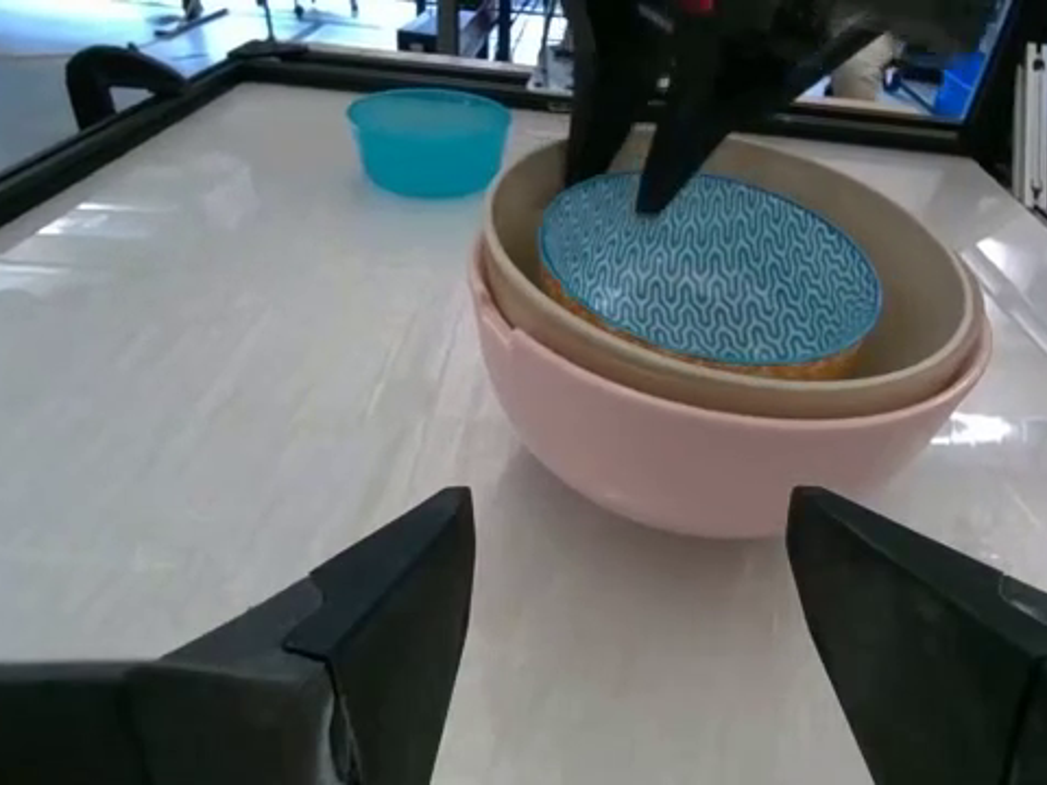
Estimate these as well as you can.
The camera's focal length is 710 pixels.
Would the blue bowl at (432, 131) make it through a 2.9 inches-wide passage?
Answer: Nope.
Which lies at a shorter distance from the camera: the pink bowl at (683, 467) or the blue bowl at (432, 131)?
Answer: The pink bowl.
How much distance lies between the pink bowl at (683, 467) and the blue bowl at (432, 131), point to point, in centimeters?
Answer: 39.1 centimeters.
